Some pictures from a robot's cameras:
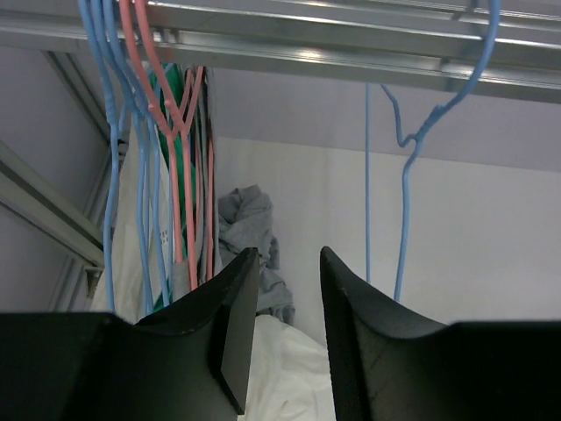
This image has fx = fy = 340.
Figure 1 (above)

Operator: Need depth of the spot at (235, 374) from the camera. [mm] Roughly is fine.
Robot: about 85 mm
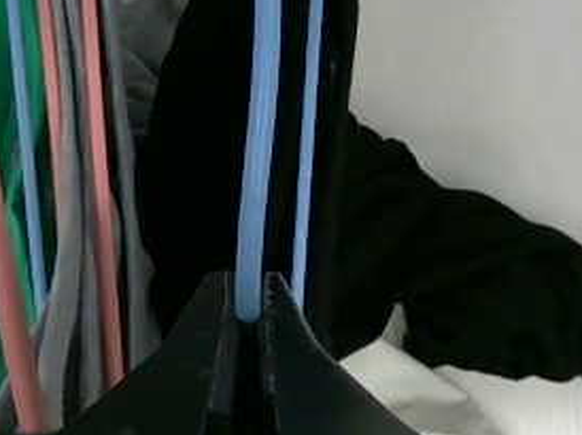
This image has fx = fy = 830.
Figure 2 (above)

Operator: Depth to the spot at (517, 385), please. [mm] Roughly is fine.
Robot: about 508 mm
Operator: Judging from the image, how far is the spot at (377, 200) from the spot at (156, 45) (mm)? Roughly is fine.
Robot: about 160 mm
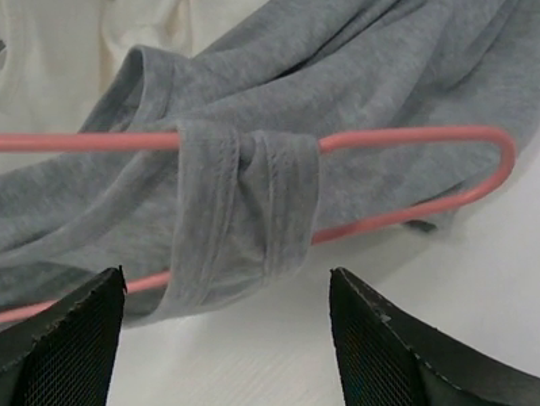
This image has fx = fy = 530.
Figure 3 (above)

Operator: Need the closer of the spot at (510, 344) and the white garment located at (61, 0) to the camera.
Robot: the spot at (510, 344)
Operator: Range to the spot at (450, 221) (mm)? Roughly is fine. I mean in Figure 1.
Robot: about 675 mm
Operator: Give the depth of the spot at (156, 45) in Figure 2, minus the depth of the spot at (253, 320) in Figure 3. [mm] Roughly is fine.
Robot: 155 mm
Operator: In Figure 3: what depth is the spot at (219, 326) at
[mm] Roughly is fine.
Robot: about 340 mm
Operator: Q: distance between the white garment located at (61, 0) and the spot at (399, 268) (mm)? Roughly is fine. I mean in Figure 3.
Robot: about 272 mm
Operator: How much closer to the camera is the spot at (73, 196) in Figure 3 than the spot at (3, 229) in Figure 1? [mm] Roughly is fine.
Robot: 230 mm
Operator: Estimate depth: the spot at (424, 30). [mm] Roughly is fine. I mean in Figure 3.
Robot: about 325 mm
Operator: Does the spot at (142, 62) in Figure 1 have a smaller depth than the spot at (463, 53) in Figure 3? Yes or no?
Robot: yes
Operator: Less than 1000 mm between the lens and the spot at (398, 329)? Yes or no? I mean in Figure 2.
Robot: yes
